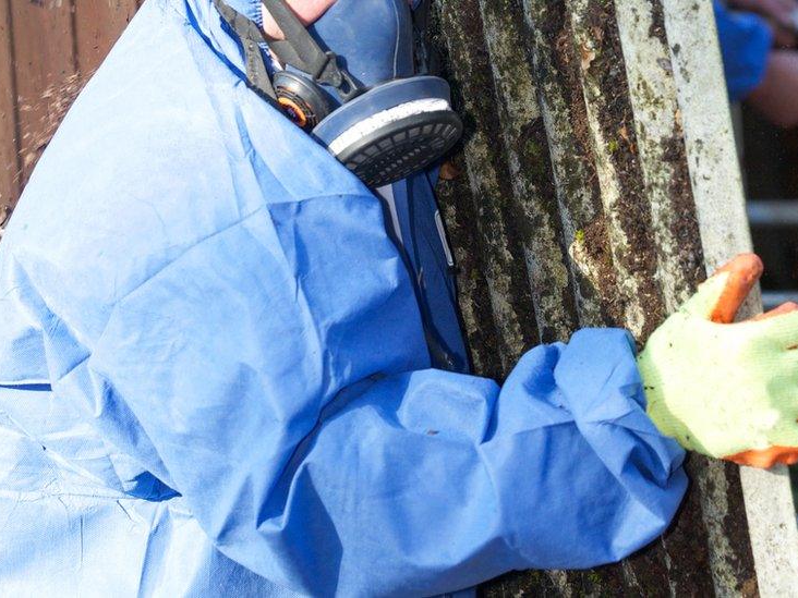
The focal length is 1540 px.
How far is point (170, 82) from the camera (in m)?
1.12
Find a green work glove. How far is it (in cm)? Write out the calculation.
Position in the image: (735, 374)
Edge pixels: (698, 289), (776, 463)
Apparent span = sqrt((776 - 698)^2 + (463 - 289)^2) = 191 px
Physical span ≈ 12.7 cm
Distance = focal length * physical span / apparent span = 1540 * 12.7 / 191 = 102.4 cm
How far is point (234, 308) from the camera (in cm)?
103.6
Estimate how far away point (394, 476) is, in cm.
103.9
